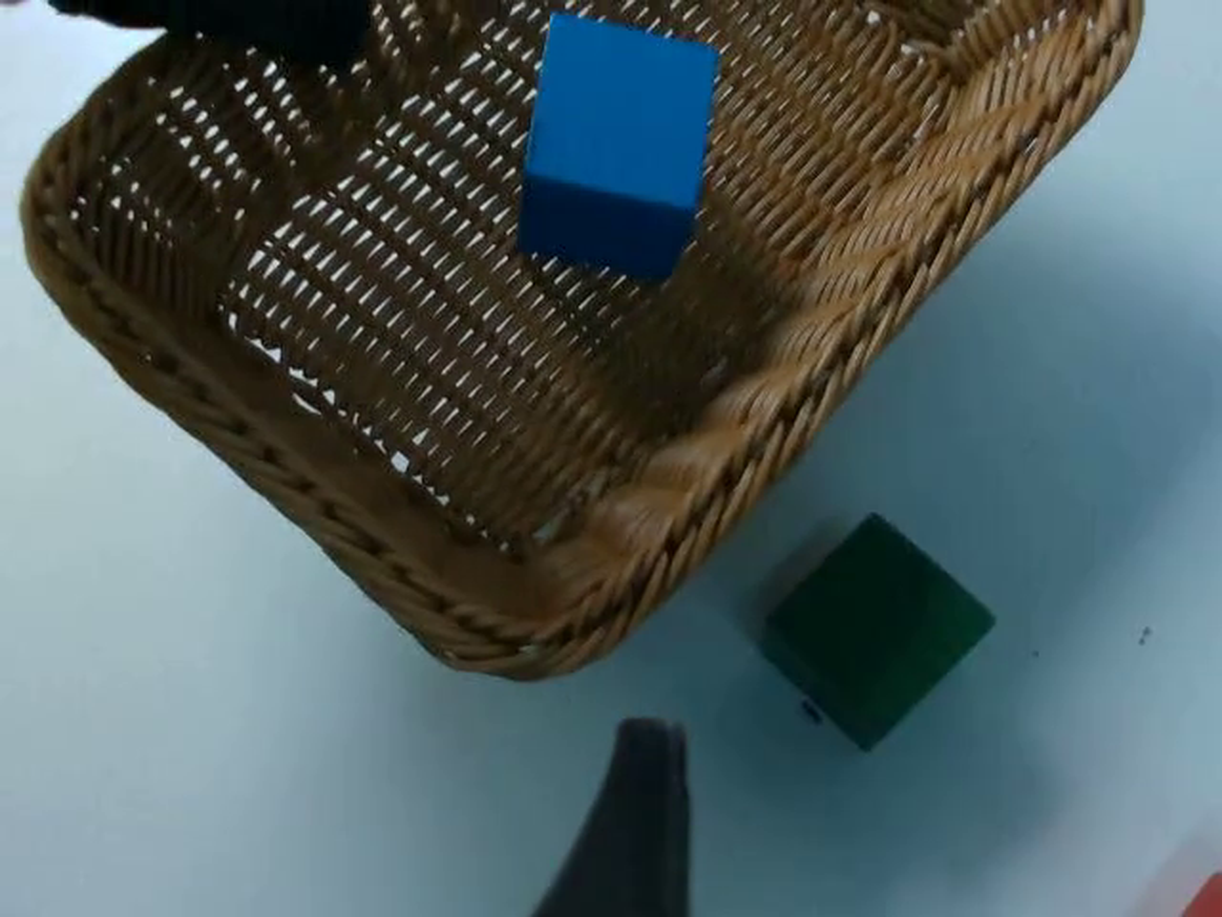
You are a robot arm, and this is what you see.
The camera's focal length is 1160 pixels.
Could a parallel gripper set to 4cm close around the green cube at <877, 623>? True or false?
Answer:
False.
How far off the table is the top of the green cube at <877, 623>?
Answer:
It reaches 5.3cm.
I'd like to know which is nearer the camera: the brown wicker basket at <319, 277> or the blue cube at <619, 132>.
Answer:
The closer one is the blue cube.
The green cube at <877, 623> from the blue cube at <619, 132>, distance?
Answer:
Just about 16.3cm.
